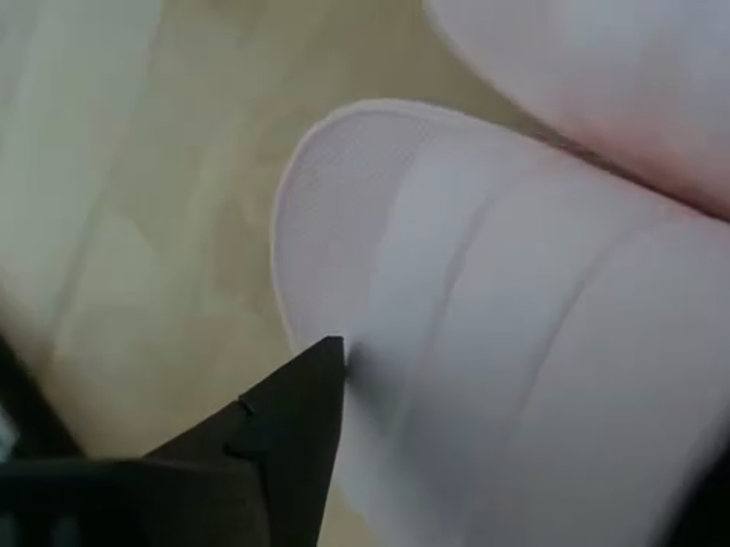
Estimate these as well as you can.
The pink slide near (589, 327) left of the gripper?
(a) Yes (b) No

b

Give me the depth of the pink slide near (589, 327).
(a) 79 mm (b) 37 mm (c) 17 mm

a

